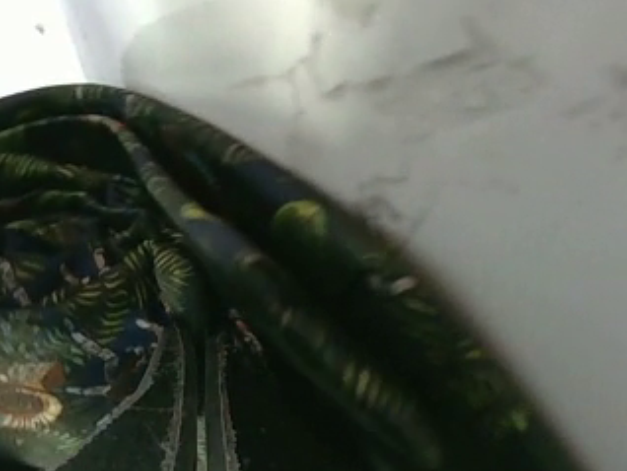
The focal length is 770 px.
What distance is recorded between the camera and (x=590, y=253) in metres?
0.067

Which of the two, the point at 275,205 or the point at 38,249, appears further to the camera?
the point at 38,249

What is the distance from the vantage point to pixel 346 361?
0.098 meters

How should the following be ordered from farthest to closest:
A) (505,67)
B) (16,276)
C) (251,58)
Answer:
(16,276) > (251,58) > (505,67)

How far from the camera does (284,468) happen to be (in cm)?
8.1

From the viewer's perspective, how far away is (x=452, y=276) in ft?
0.281

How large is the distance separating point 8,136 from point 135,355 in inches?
2.00

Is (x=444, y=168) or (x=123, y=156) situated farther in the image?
(x=123, y=156)

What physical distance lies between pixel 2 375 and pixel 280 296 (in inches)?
2.52

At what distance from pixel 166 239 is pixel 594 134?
8.2 centimetres

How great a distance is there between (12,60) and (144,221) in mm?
102

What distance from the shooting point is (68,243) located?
13.6 cm

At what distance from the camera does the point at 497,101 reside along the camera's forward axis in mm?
66

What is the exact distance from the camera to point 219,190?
11.4 centimetres

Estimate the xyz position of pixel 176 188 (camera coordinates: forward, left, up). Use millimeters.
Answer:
(122, 22, 8)

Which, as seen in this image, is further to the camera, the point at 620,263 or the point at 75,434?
the point at 75,434

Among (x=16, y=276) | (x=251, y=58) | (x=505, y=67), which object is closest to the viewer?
(x=505, y=67)

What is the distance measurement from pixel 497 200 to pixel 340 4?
0.95 inches

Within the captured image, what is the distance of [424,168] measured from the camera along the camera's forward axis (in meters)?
0.079

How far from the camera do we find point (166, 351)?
0.408 feet

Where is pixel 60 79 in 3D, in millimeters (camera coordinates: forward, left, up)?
(176, 60, 37)

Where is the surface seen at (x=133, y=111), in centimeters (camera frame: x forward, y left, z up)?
(13.2, 3.2, 2.2)
